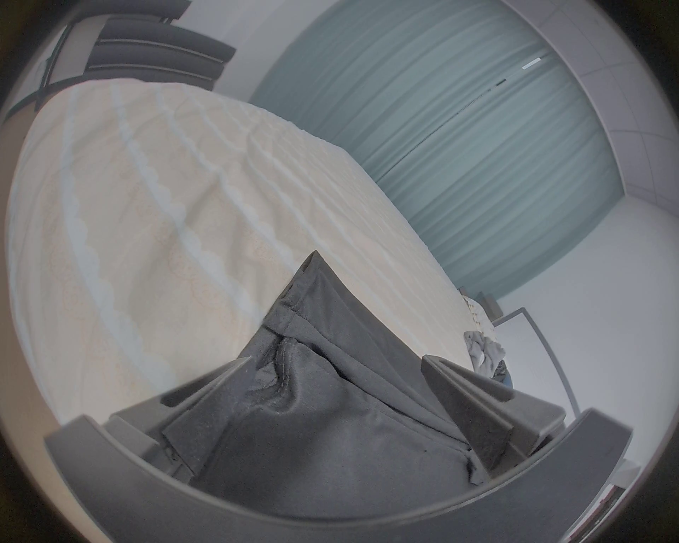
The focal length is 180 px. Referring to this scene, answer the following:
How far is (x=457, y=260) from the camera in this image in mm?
1521

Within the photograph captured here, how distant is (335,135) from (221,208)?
163.4 centimetres

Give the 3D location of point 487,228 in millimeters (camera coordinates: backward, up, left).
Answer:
(-1295, 375, -1288)

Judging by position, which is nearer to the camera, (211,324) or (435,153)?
(211,324)

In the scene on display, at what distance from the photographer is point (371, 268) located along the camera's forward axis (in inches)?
12.99

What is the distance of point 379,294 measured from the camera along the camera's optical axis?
0.30 m

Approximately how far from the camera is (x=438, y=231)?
4.812ft

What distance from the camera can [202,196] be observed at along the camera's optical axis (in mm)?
146

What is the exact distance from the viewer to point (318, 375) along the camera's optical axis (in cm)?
12.8

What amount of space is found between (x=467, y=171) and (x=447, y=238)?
585mm

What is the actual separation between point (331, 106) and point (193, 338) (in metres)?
1.86

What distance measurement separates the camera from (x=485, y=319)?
111.5 cm

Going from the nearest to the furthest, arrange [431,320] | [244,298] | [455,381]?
[455,381] < [244,298] < [431,320]

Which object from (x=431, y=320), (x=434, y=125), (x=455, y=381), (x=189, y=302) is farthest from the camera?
(x=434, y=125)

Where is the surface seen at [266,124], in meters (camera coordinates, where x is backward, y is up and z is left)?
(-0.375, 0.380, 0.187)

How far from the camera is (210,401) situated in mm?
51

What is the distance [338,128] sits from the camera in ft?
4.33

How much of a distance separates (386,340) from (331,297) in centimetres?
10.1

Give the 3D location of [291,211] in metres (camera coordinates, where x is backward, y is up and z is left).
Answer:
(-0.240, 0.082, 0.065)

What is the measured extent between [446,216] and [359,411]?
1.65 meters

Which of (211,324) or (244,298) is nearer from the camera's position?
(211,324)

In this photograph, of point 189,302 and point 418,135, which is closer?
point 189,302

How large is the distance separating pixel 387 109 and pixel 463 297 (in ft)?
5.55
